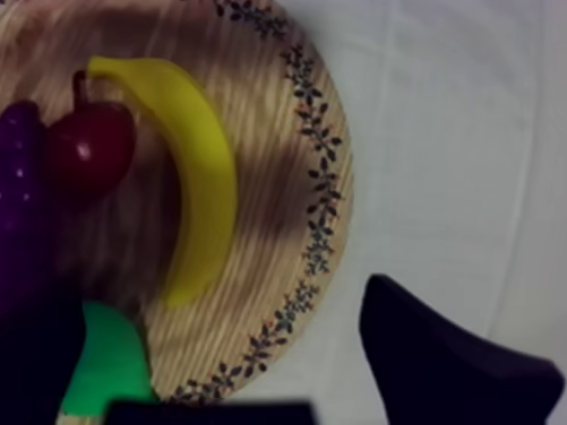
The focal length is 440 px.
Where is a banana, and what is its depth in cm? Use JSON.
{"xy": [165, 90], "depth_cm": 21.7}
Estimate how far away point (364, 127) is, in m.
0.283
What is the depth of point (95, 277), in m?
0.245
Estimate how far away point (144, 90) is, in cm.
21.9
